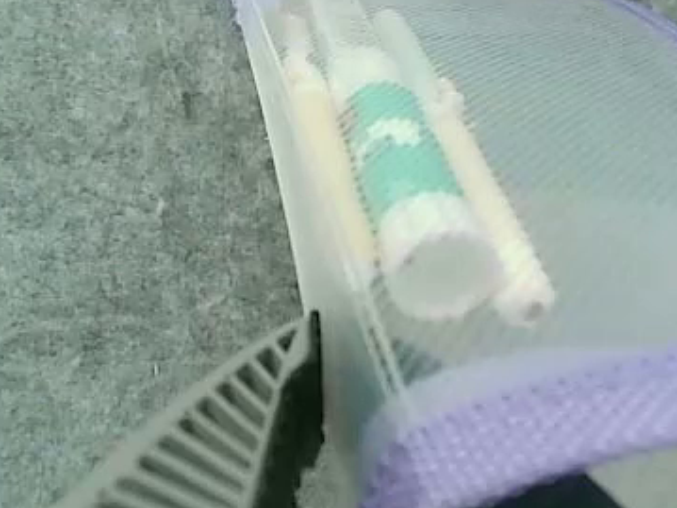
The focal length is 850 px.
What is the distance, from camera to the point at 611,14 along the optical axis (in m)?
0.293

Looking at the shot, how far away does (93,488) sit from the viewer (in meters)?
0.096

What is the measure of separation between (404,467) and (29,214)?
0.190m

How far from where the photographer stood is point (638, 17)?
0.985 feet

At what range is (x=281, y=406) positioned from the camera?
0.378 ft

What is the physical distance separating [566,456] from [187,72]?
20.1cm

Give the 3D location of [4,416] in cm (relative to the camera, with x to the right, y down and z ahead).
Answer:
(-9.5, 4.6, 25.4)

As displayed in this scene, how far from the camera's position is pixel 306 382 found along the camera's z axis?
12.7cm

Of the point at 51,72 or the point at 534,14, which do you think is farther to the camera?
the point at 534,14

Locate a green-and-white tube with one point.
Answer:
(406,191)

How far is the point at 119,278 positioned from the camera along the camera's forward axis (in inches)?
10.22

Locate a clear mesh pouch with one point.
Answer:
(642, 165)

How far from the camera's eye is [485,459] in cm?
9.1

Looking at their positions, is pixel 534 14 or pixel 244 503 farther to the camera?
pixel 534 14

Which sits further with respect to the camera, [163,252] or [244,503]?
[163,252]

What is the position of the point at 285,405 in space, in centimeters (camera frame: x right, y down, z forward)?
(-0.7, 2.0, 11.7)

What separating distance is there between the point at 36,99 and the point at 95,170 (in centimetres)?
2.6

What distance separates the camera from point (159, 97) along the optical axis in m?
0.260
